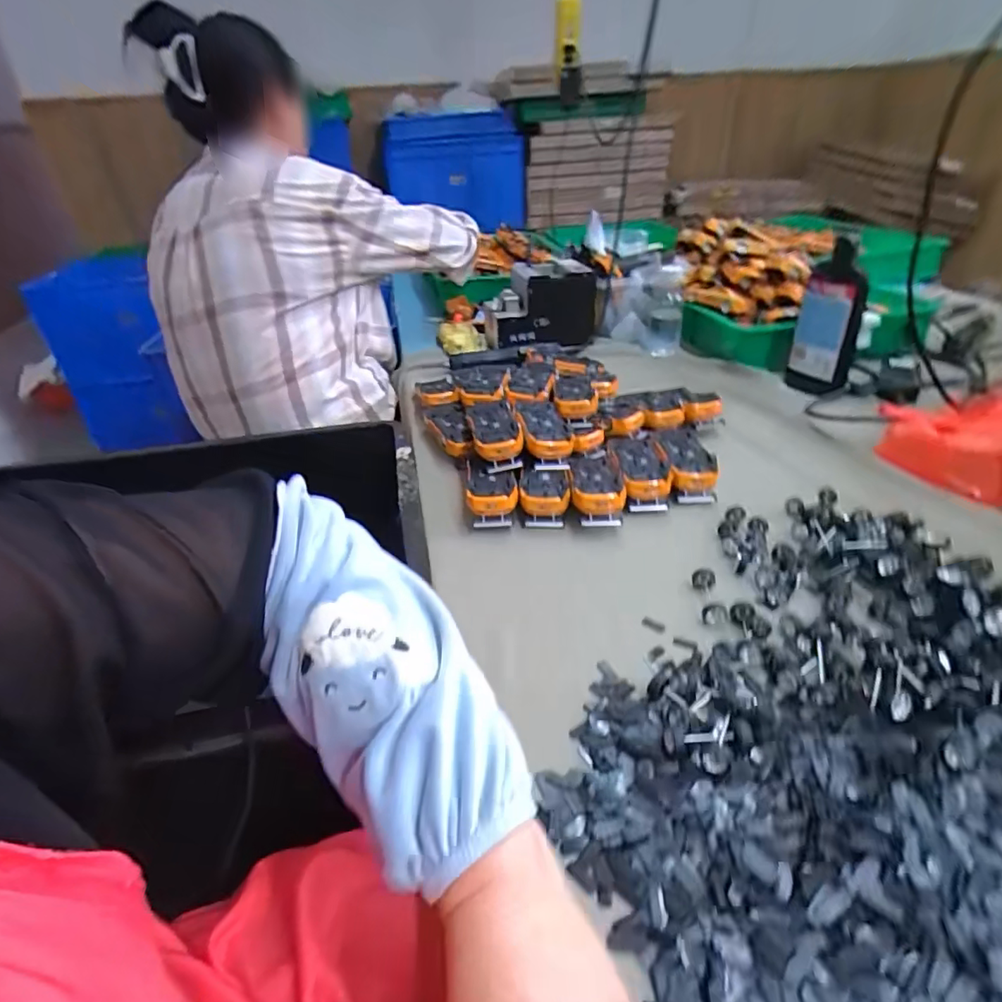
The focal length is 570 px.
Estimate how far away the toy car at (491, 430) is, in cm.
68.0
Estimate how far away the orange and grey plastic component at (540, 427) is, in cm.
67.6
